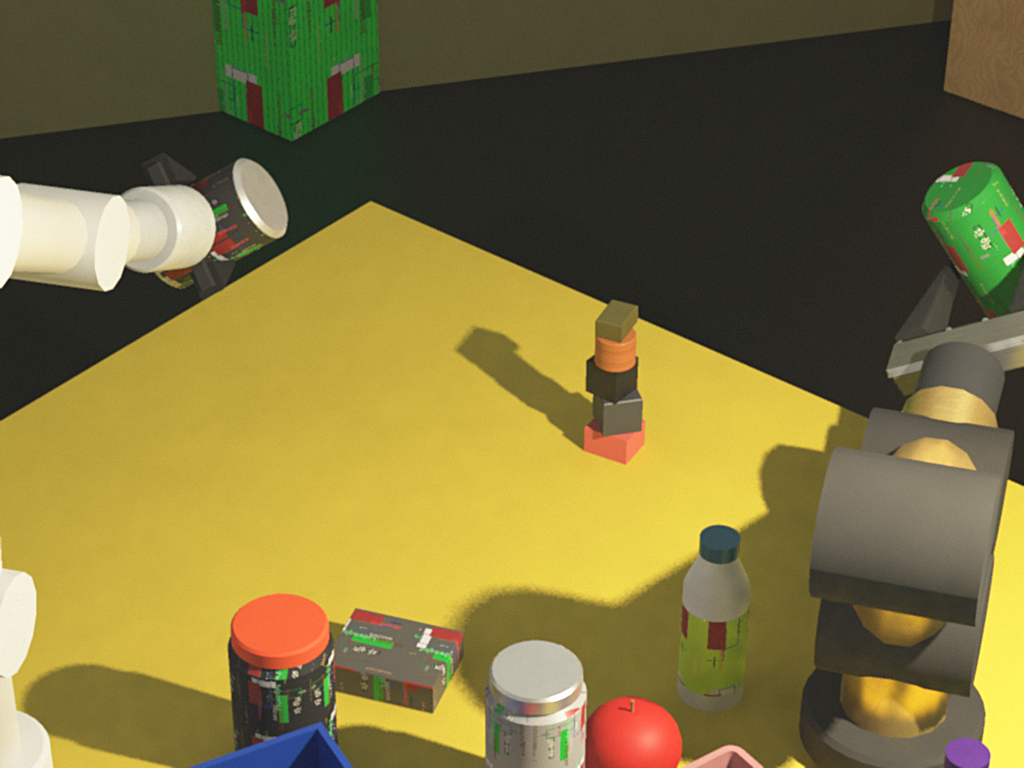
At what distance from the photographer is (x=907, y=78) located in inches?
175.89

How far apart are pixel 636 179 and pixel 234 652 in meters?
2.440

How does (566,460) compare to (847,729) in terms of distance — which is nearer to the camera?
(847,729)

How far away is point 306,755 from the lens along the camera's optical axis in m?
1.803

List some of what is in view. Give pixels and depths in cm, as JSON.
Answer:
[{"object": "box", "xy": [396, 659], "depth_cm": 195.2}, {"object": "jar", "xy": [535, 708], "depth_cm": 175.8}]

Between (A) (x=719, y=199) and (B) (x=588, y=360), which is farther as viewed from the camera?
(A) (x=719, y=199)

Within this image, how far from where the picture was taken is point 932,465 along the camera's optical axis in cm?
172.7

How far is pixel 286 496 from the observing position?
85.01 inches

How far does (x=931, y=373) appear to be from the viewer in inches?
82.71

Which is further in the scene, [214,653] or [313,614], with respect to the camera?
[214,653]

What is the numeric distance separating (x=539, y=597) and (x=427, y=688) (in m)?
0.162

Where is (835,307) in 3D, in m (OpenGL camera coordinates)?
(0.483, 0.114, -3.874)

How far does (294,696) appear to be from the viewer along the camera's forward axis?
1822mm

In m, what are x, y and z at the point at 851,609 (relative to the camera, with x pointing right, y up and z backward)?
(0.237, -0.157, -1.812)

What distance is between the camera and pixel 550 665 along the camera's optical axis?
178.4 cm

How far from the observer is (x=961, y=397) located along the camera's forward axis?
6.767 ft

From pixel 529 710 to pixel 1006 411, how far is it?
6.641ft

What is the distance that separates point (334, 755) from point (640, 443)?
21.11 inches
